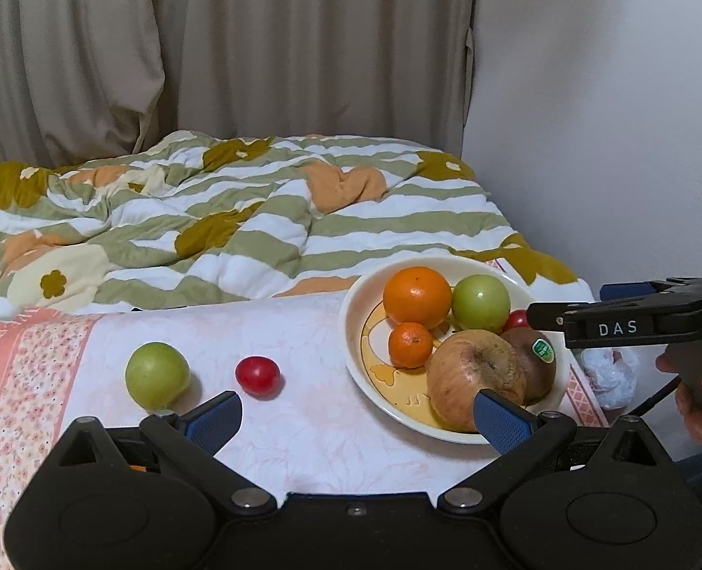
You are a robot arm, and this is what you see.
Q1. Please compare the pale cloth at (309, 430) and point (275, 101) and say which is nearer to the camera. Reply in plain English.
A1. Measured from the camera, the closer of the pale cloth at (309, 430) and point (275, 101) is the pale cloth at (309, 430).

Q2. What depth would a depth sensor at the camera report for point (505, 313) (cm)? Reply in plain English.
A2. From where the picture was taken, point (505, 313) is about 29.6 centimeters away.

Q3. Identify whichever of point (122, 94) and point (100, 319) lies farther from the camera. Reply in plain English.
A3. Between point (122, 94) and point (100, 319), the more distant from the lens is point (122, 94).

